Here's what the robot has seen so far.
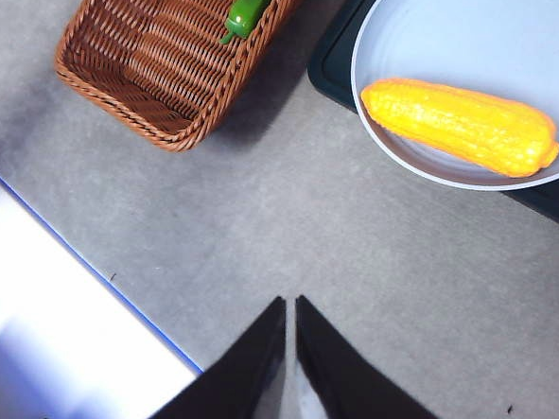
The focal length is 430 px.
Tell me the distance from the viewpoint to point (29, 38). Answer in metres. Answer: Point (29, 38) sits about 0.519 m away.
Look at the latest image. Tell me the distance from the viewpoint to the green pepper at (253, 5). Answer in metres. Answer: Estimated at 0.365 m.
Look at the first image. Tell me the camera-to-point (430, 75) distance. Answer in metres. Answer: 0.336 m.
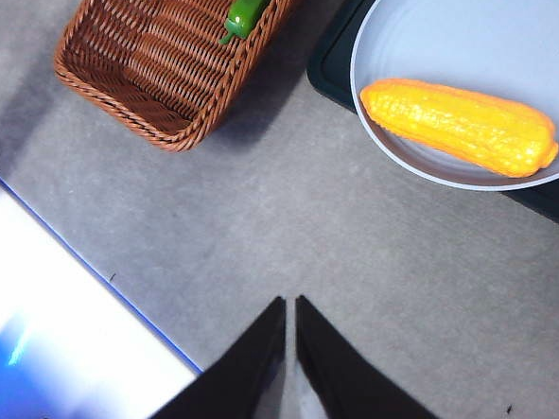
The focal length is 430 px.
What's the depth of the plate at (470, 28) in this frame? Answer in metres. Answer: 0.333 m from the camera.
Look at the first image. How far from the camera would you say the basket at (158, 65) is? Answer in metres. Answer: Depth: 0.430 m.
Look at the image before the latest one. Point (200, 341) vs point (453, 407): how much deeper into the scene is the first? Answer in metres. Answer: Close to 0.074 m.
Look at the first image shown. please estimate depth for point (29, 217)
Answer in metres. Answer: Depth: 0.464 m.
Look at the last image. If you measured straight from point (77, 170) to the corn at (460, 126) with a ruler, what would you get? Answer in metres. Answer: Close to 0.376 m.
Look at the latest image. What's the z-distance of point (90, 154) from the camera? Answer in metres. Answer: About 0.453 m from the camera.
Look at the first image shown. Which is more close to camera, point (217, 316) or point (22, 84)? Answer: Point (217, 316), by the look of it.
